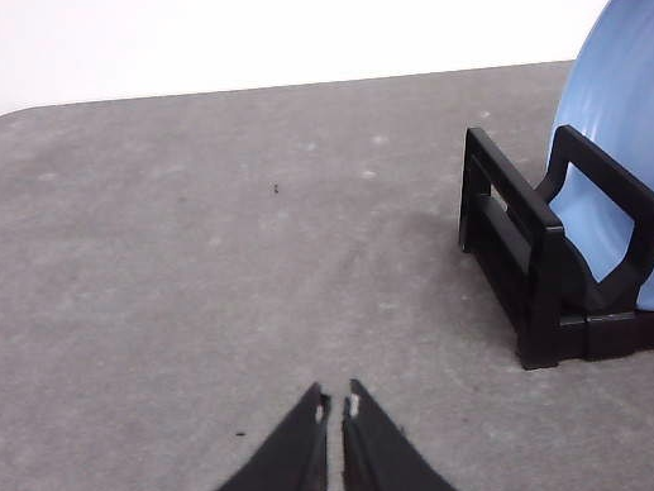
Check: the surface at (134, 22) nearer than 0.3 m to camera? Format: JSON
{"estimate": false}
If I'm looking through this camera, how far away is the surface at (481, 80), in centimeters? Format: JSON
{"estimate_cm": 65.5}
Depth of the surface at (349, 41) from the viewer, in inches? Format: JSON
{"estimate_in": 26.5}
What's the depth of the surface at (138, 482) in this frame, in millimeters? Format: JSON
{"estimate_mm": 240}
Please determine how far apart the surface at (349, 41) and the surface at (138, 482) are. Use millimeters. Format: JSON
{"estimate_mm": 558}
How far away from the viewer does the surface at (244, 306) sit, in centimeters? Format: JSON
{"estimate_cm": 33.6}
